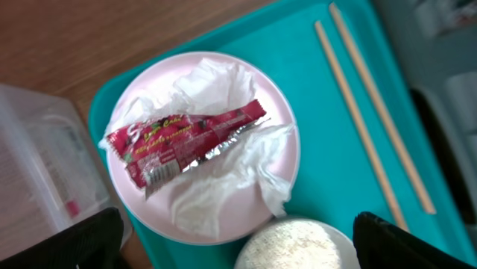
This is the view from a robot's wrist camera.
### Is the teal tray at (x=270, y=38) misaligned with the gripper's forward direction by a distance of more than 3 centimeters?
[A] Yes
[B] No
A

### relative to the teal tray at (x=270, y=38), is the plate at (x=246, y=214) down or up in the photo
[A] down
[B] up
A

